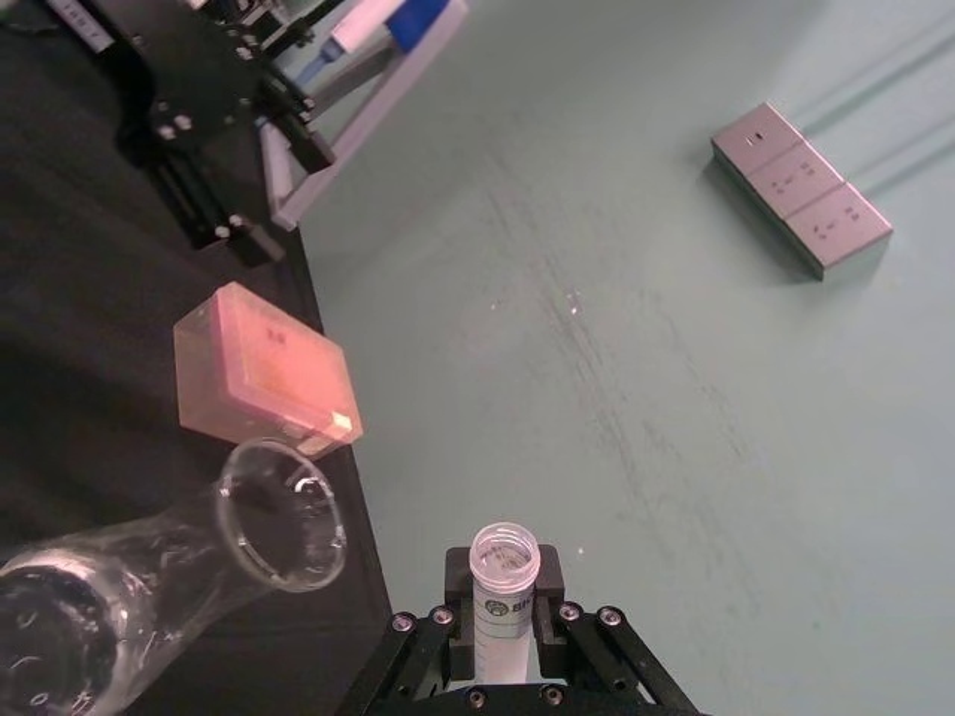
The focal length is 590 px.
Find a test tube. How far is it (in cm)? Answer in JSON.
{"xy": [505, 555], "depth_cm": 15.0}
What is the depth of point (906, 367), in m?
0.640
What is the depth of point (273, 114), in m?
0.300
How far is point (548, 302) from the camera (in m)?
0.860
